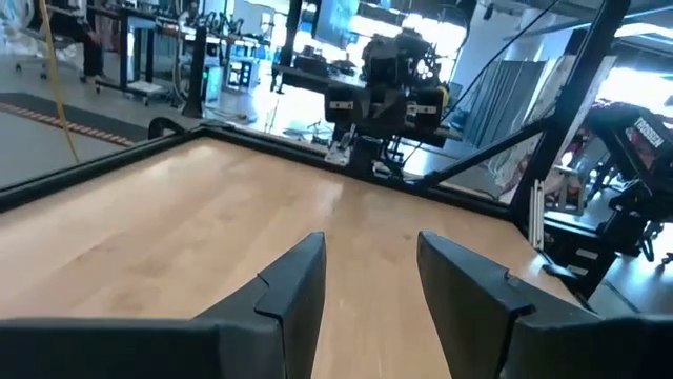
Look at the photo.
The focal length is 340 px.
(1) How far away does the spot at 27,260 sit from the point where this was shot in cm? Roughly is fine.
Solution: Approximately 31 centimetres.
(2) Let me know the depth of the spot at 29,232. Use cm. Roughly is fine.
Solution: Approximately 35 centimetres.
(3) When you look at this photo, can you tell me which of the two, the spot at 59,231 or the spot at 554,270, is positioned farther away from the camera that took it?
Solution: The spot at 554,270.
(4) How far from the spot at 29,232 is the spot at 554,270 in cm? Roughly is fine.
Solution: Approximately 72 centimetres.
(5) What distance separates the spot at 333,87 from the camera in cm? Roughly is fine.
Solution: Approximately 55 centimetres.
